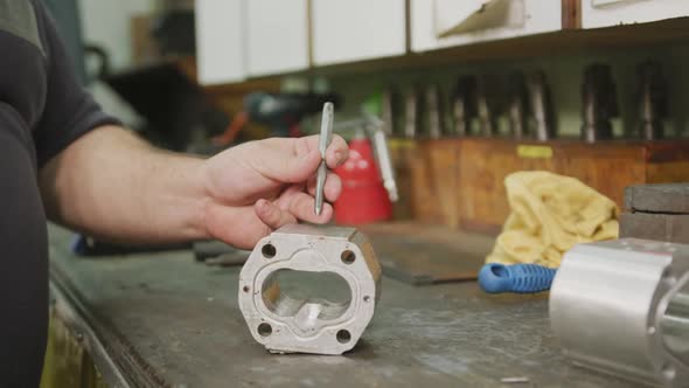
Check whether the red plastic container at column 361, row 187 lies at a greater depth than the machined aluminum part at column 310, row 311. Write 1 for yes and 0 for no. 1
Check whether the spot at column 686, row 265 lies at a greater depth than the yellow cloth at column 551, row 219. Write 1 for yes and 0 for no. 0
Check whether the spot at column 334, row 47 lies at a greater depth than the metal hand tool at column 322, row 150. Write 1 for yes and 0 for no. 1
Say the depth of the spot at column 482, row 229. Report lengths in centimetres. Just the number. 185.3
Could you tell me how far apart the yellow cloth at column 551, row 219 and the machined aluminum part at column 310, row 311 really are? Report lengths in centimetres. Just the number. 41.4
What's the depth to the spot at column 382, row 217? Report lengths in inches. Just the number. 81.1
